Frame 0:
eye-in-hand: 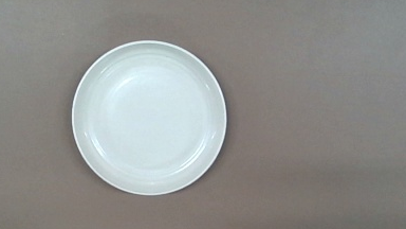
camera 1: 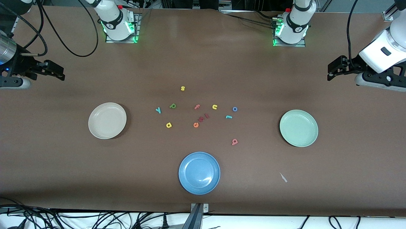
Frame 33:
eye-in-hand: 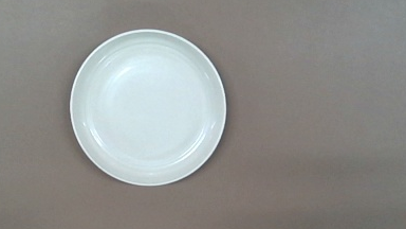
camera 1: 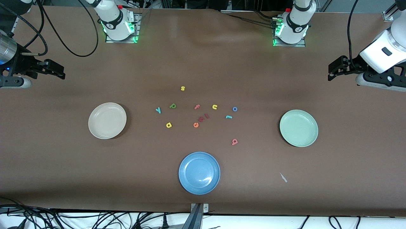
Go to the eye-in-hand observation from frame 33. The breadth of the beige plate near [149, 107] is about 0.20 m.
